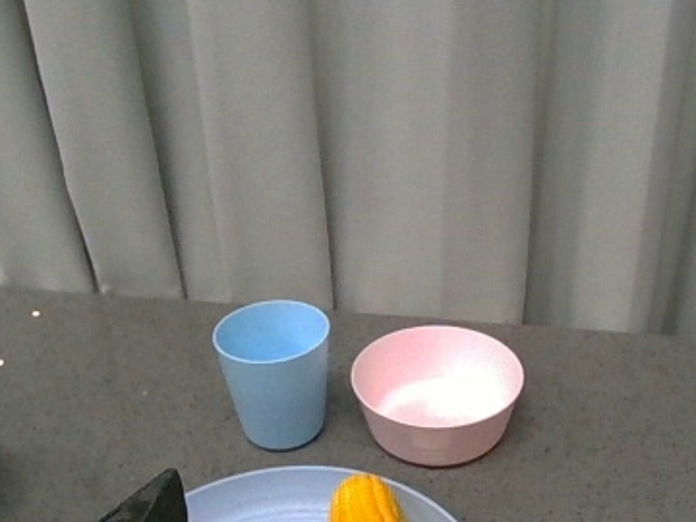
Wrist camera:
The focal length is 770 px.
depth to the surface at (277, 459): 53.1 cm
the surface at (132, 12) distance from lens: 63.9 cm
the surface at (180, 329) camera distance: 69.0 cm
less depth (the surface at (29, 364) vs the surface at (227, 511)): the surface at (227, 511)
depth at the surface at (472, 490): 48.7 cm
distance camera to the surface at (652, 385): 57.7 cm
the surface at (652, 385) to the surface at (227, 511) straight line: 33.5 cm
